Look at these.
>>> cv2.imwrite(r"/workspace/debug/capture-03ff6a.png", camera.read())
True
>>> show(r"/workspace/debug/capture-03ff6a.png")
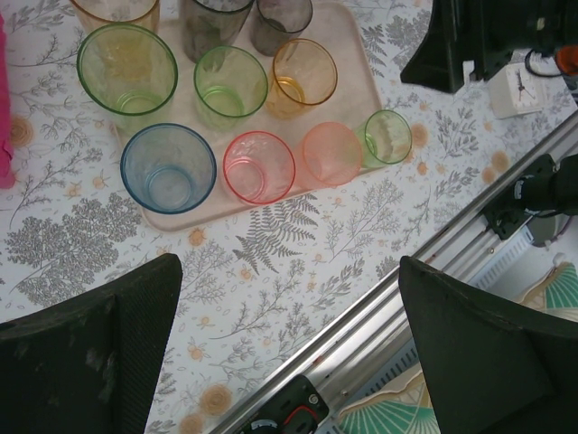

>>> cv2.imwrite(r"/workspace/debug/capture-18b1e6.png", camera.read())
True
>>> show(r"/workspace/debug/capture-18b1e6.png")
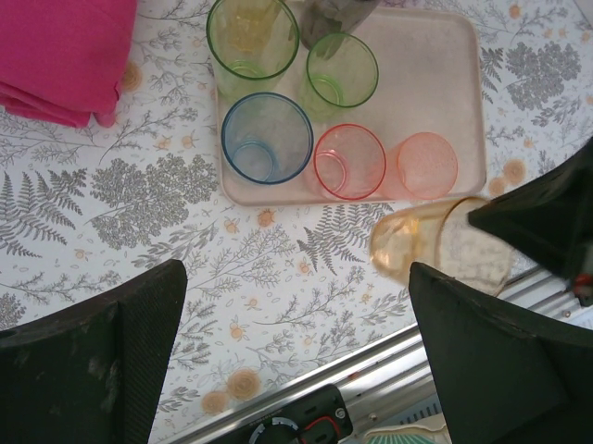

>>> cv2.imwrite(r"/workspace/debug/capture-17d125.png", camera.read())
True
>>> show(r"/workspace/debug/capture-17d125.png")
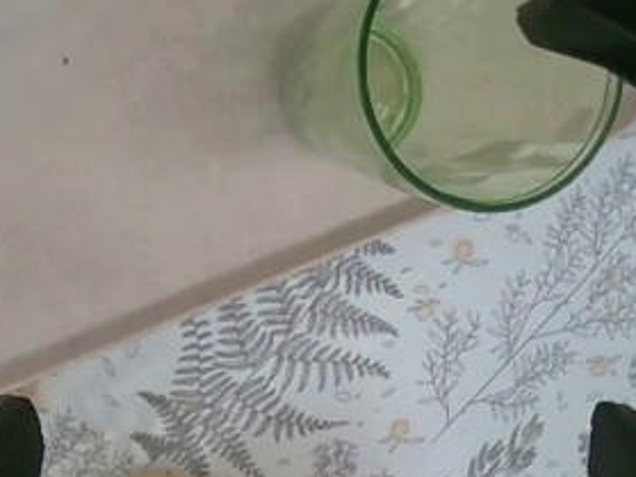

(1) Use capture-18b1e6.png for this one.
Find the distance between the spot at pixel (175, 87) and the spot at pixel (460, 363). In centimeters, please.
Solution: 44.3 cm
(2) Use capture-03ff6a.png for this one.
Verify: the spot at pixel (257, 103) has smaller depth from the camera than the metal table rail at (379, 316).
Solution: Yes
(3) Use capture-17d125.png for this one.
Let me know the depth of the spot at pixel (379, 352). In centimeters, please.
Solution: 41.1 cm
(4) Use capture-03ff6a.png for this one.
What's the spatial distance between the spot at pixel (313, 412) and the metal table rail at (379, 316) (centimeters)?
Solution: 16.6 cm
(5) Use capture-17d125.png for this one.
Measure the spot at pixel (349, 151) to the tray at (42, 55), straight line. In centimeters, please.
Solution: 13.7 cm
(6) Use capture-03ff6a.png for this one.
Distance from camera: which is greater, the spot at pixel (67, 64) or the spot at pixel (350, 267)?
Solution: The spot at pixel (350, 267)
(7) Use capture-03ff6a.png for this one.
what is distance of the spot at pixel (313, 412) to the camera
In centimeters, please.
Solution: 48.2 cm
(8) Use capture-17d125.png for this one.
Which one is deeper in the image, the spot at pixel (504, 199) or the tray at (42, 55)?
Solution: The tray at (42, 55)
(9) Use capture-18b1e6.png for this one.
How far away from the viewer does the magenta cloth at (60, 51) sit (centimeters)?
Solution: 34.9 cm
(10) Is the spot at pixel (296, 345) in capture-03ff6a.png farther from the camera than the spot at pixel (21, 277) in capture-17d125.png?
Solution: Yes
